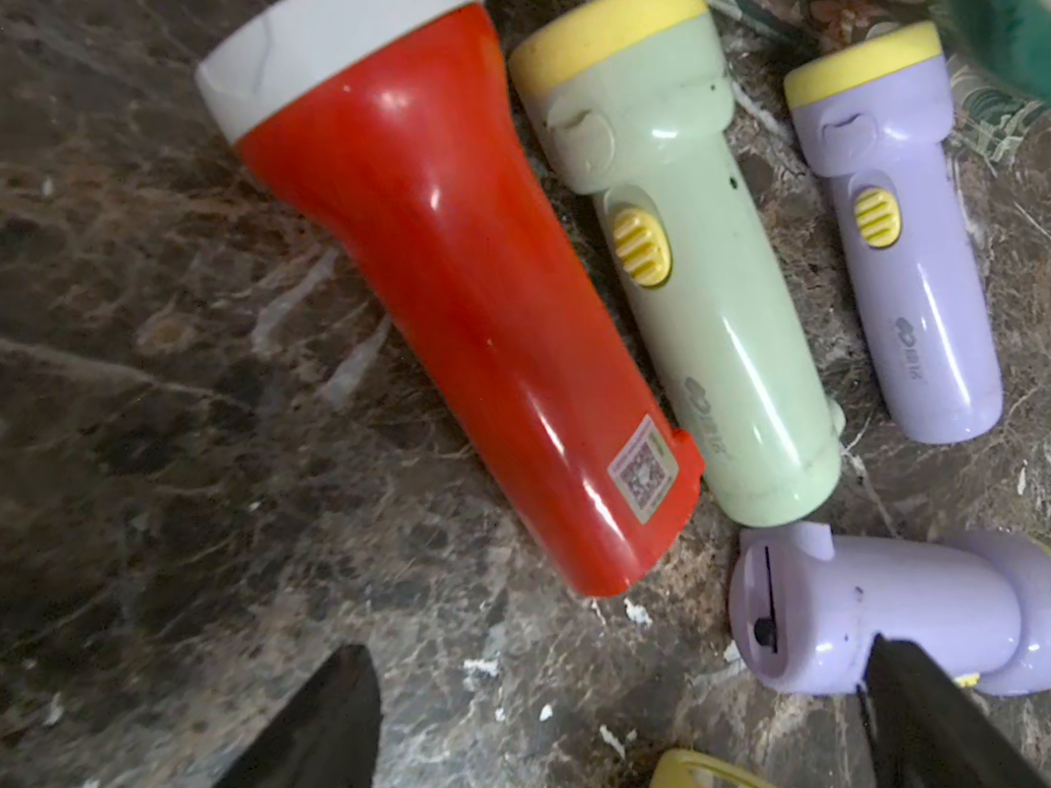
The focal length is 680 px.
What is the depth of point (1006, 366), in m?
0.293
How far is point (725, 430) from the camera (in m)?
0.158
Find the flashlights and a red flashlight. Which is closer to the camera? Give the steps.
Flashlights: pixel (687, 257), depth ≈ 14.8 cm
Red flashlight: pixel (457, 277), depth ≈ 11.8 cm
Compare the depths: 11.8 < 14.8
Closer to the camera: red flashlight
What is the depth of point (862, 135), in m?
0.197
